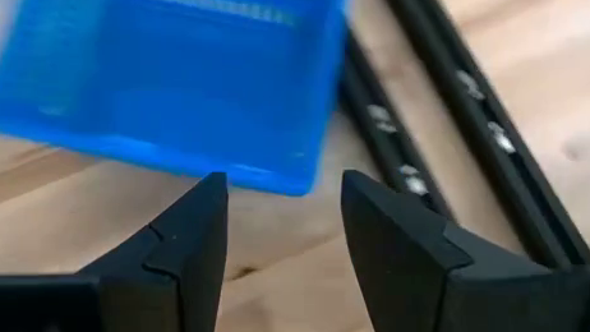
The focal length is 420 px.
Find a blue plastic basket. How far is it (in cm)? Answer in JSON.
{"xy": [173, 65], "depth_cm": 25.6}
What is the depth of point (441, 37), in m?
0.254
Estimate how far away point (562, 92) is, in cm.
25.8
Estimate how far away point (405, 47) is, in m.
0.258
